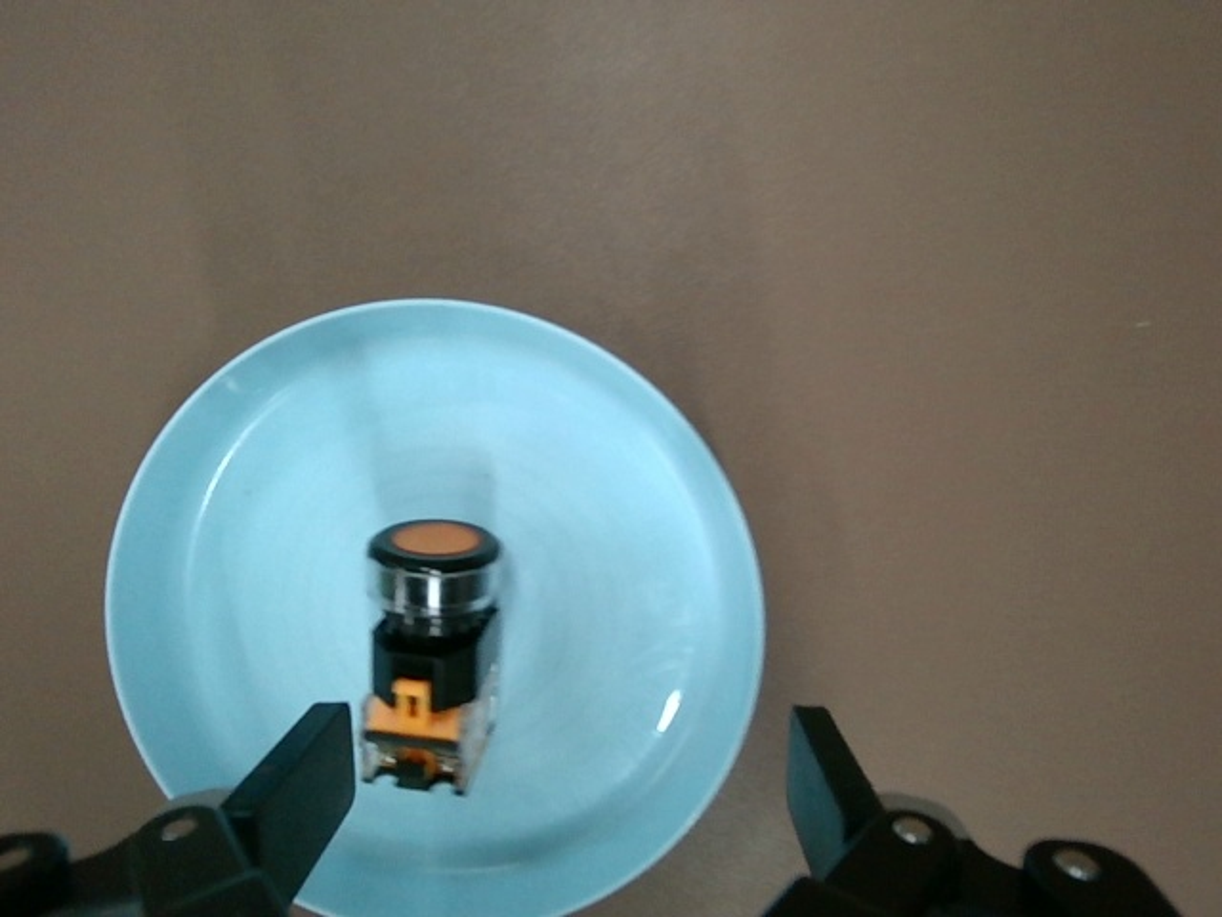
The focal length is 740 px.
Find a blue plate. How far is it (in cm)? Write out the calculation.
Pixel: (575, 480)
Edges: (105, 608), (762, 608)
Size in pixels = 762 - 105 = 657 px
Actual size ≈ 18.5 cm
Distance = focal length · actual size / size in pixels = 740 · 18.5 / 657 = 20.8 cm
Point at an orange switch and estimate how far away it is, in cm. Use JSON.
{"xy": [434, 652], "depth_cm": 19.2}
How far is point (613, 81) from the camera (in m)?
0.213
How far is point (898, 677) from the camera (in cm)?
23.3
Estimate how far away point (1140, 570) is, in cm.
23.0
